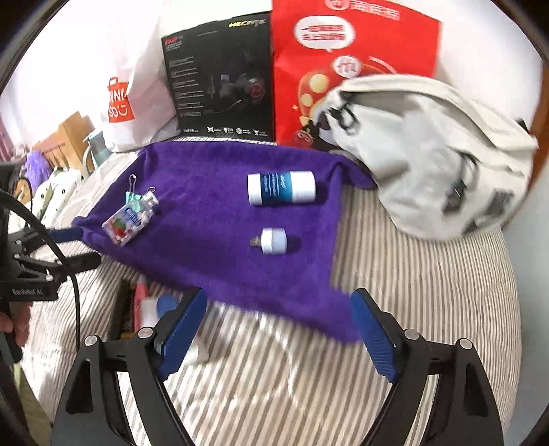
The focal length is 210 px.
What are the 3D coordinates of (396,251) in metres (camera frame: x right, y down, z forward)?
(0.136, 0.021, 0.216)

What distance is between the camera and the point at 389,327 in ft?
0.23

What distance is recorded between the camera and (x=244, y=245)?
0.726ft

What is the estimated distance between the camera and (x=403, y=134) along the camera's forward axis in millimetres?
170

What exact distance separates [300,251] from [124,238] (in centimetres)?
21.3

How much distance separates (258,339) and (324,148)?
0.934 ft

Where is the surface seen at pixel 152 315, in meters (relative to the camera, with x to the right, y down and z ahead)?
(-0.111, 0.072, 0.152)

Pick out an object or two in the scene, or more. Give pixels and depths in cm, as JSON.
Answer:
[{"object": "striped woven bedcover", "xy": [411, 308], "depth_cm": 17.4}, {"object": "purple towel", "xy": [219, 192], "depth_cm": 27.1}, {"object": "white-and-blue tube", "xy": [281, 188], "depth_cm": 23.0}, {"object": "pale canvas backpack", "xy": [429, 154], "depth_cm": 14.8}]

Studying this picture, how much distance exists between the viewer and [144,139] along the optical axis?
35.4 centimetres

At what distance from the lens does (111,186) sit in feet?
0.83

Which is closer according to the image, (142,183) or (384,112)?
(384,112)

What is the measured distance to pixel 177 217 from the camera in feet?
0.81

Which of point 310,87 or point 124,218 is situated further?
point 310,87

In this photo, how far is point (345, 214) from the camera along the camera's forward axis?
0.25 metres

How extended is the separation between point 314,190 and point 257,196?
0.07 meters

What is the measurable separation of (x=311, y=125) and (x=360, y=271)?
0.22 meters

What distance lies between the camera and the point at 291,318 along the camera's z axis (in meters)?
0.16

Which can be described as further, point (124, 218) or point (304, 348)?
point (124, 218)
